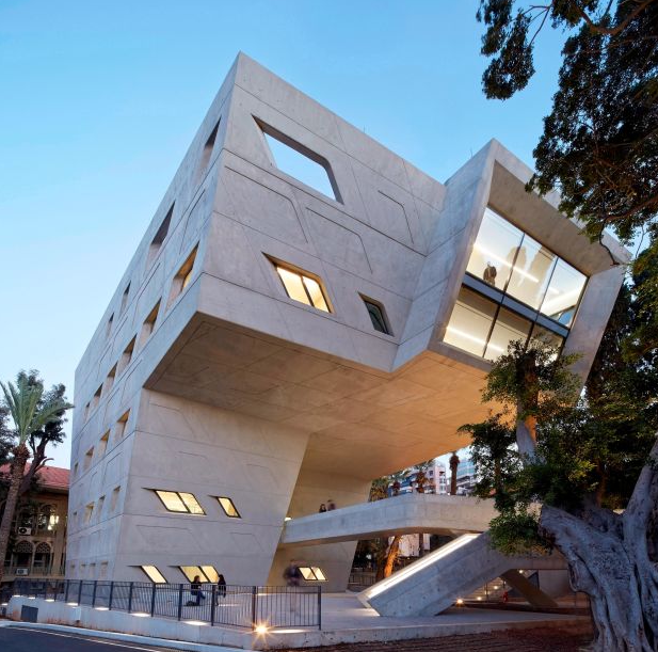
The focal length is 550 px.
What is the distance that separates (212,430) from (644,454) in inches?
615

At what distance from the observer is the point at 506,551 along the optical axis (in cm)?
1374

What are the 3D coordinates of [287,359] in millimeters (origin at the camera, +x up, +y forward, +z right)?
(-1139, 18951, -1437)

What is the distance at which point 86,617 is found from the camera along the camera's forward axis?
55.2 ft

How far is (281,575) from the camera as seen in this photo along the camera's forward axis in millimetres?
28830

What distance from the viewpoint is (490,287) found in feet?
69.4

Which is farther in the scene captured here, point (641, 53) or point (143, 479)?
point (143, 479)

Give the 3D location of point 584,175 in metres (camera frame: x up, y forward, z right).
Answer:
(3.56, 12.99, 6.06)

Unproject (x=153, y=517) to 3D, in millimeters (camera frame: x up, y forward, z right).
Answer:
(-7106, 20425, -6554)

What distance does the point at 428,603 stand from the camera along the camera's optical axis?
51.8 feet

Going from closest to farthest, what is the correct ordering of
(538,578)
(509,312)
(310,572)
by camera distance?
1. (509,312)
2. (310,572)
3. (538,578)

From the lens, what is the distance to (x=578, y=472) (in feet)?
41.0

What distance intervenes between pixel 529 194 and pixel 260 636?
1749 cm

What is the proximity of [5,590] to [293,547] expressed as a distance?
656 inches

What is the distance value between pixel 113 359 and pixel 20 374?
1559 cm

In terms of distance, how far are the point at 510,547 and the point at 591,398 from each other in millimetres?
6374

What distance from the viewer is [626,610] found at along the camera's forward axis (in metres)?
10.4

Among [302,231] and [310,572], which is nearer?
[302,231]

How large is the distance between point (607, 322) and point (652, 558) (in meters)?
15.5

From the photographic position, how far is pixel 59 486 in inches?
2100

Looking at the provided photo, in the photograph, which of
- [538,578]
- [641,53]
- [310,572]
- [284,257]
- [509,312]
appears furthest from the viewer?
[538,578]

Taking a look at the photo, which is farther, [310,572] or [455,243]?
[310,572]

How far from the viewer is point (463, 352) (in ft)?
65.7
